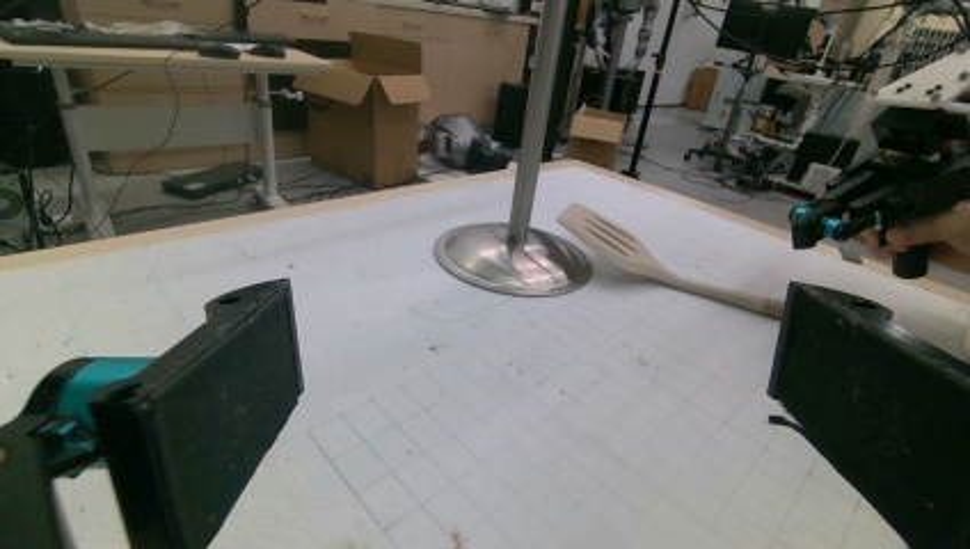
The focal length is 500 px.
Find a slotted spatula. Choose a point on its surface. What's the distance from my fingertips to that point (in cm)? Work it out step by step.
Where the fingertips would meet: at (527, 307), depth ≈ 11.4 cm
Slotted spatula: at (611, 241), depth ≈ 45.7 cm
Ahead = object depth − fingertip depth = 45.7 − 11.4 = 34.3 cm
Right of the fingertips ≈ 10.7 cm
Down from the fingertips ≈ -3.8 cm
Straight-line distance = √(ahead² + right² + down²) = √(34.3² + 10.7² + (-3.8)²) = 36.1 cm
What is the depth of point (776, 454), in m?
0.286
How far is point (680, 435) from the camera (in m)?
0.289
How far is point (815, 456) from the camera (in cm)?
28.9
